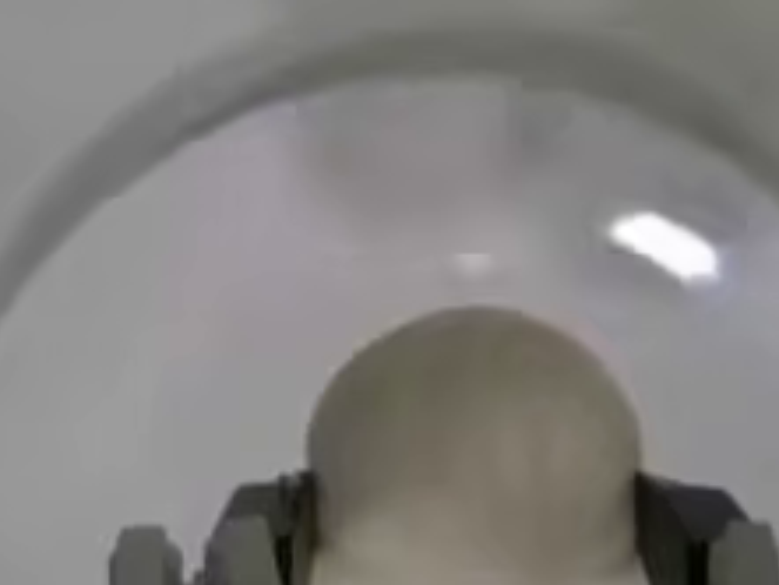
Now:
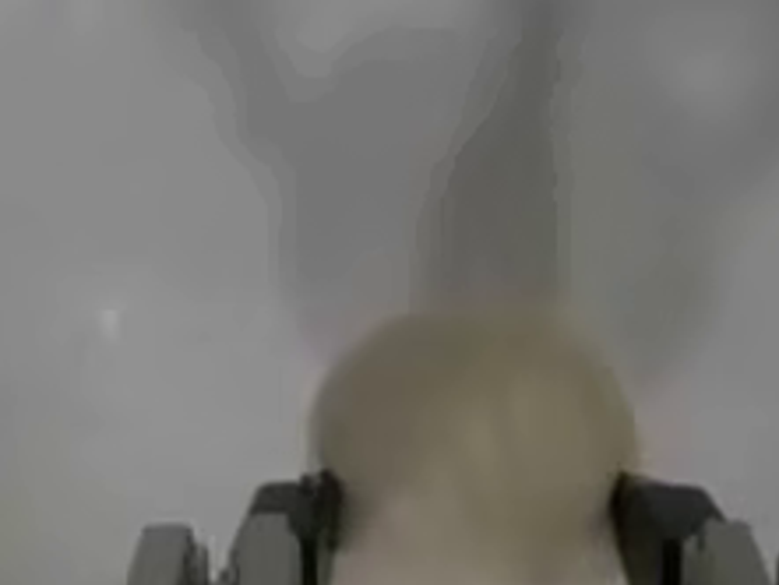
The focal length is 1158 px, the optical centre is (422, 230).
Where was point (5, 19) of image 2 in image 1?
[117, 433]
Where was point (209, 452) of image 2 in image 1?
out of view
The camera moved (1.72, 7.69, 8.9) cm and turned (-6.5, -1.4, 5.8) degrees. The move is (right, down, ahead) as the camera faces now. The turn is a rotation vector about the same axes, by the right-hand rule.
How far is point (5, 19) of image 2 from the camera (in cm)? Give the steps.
Match in image 1: (117, 433)
Lens distortion: small
Without the rotation = (117, 433) rotated by (6.5, 1.4, -5.8) degrees = (166, 327)
Parallax in y = 327 − 19 = 308 px
Pixels from centre = 327 − 230 = 97 px
Depth = (focal length × move down − pixels from centre × move ahead) ÷ parallax = (1158 × 7.69 − 97 × 8.9) ÷ 308 = (8905.02 − 863.3) ÷ 308 = 8041.72 ÷ 308 = 26.1 cm
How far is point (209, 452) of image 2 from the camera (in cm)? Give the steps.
Match in image 1: out of view, so can't triangulate
Depth by eye ≈ 28.5 cm
